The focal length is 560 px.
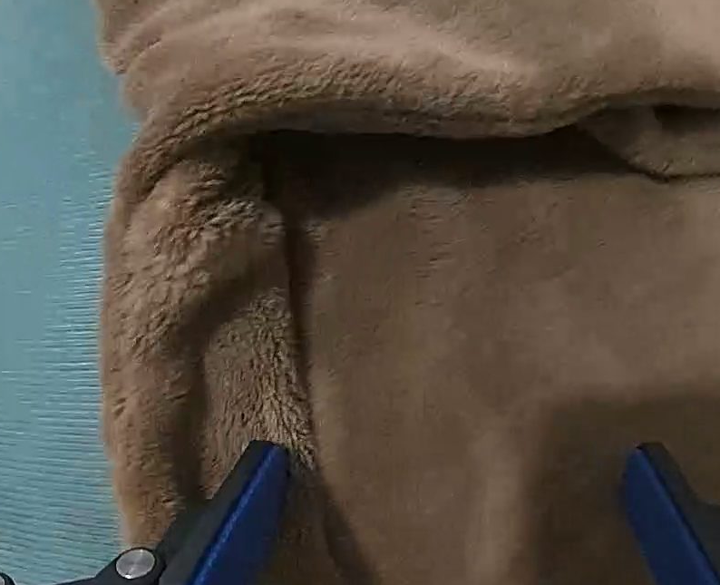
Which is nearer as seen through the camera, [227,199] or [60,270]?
[227,199]

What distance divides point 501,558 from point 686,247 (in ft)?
0.27

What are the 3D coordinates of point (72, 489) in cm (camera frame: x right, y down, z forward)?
(-7.6, 4.9, 12.4)

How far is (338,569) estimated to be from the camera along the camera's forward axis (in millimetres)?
107

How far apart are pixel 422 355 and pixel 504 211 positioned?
3.8 cm

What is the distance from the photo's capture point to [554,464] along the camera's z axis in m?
0.11

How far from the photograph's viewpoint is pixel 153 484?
0.345 feet

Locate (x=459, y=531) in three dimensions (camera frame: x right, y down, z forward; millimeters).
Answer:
(19, 49, 107)

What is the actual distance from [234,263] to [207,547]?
2.28 inches

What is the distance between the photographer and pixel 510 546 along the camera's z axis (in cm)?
10.5

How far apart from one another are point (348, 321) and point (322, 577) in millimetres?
55

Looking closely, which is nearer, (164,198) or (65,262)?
(164,198)

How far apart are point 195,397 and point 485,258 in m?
0.07

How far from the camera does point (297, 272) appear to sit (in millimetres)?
125

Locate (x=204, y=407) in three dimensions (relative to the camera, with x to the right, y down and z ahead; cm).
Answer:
(-3.4, 2.4, 11.4)

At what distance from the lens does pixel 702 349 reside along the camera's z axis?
0.352ft

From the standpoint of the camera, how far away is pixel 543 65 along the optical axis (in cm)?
10.8

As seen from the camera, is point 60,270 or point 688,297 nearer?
point 688,297

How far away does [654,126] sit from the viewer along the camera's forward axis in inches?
4.80

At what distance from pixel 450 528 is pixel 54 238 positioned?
0.13 meters

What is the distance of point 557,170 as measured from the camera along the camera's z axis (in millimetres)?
125
